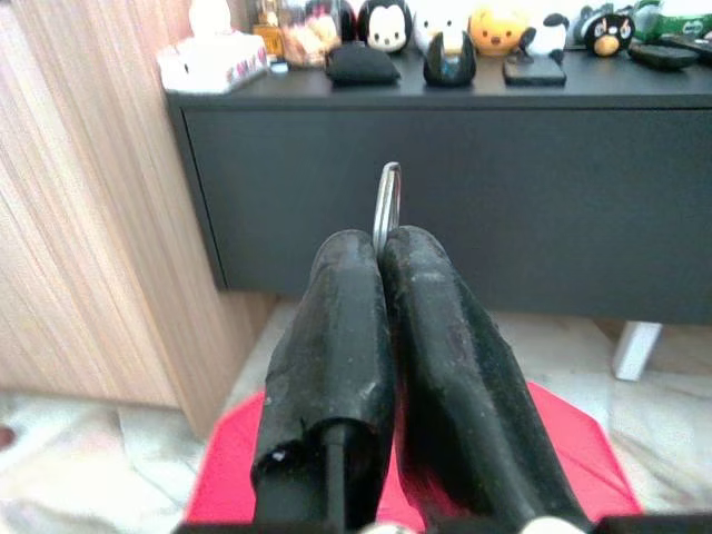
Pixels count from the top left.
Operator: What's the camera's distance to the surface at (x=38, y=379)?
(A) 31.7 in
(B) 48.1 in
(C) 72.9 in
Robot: A
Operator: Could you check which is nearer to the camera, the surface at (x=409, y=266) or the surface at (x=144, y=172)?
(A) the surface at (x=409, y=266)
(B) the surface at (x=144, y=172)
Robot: A
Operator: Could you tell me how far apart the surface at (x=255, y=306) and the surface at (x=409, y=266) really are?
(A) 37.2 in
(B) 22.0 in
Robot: A
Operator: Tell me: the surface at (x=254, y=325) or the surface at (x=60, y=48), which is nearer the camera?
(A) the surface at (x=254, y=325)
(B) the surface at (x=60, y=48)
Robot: B
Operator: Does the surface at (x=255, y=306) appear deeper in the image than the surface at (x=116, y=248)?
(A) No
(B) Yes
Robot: B
